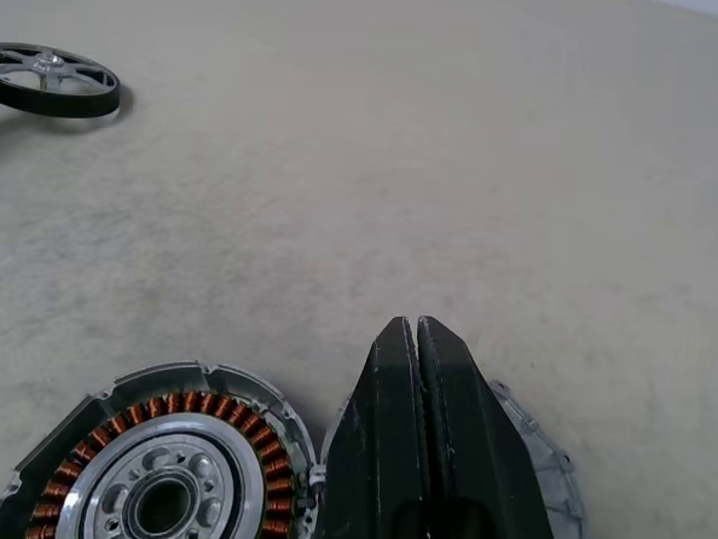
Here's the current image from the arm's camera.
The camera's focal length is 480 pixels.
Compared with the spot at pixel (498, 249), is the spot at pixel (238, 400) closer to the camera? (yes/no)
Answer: yes
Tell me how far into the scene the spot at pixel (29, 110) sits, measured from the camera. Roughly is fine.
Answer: 26 centimetres
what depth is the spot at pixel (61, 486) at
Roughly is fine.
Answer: 13 centimetres
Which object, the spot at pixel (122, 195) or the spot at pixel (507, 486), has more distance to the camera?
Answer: the spot at pixel (122, 195)
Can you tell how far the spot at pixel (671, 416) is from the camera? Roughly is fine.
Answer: 17 centimetres
